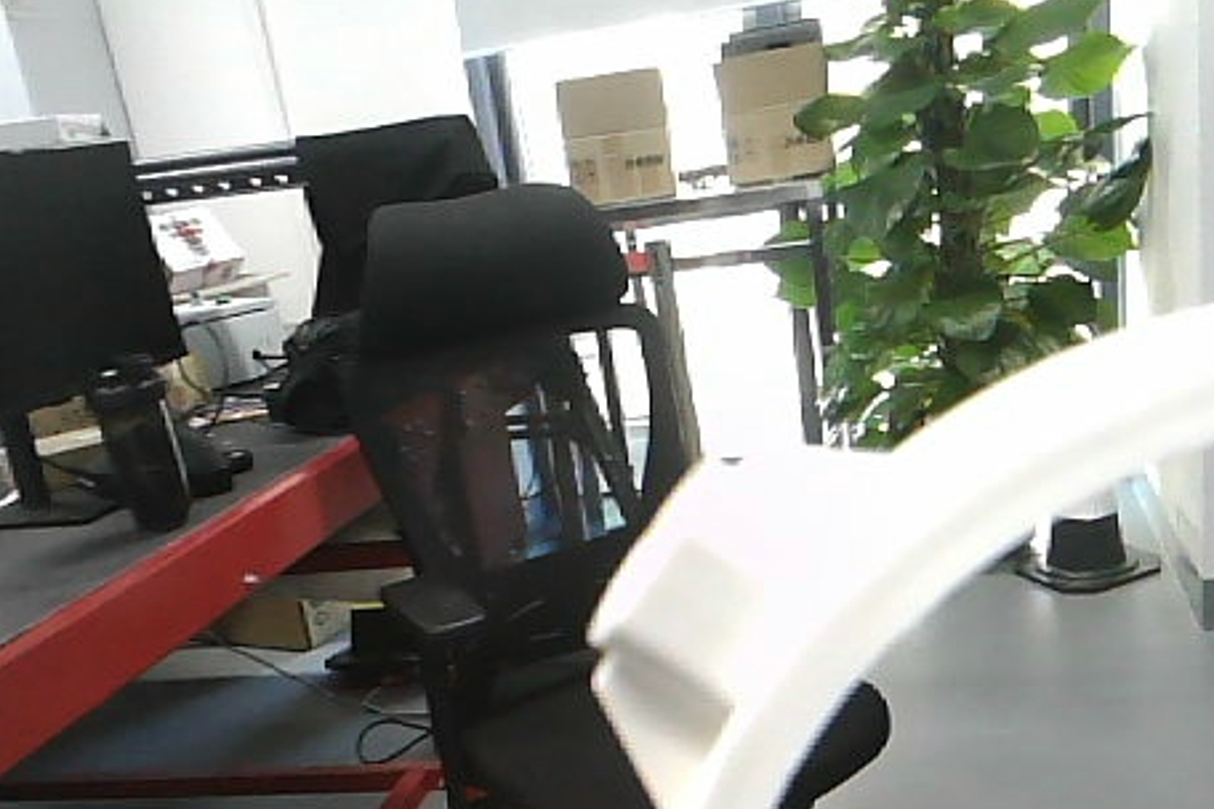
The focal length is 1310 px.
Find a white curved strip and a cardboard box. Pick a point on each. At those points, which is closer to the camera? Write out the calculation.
White curved strip: at (794, 562), depth ≈ 8.9 cm
Cardboard box: at (610, 110), depth ≈ 294.7 cm
Comparison: 8.9 < 294.7
Closer: white curved strip
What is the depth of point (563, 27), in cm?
334.7
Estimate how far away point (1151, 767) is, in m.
2.129
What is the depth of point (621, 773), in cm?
157.4
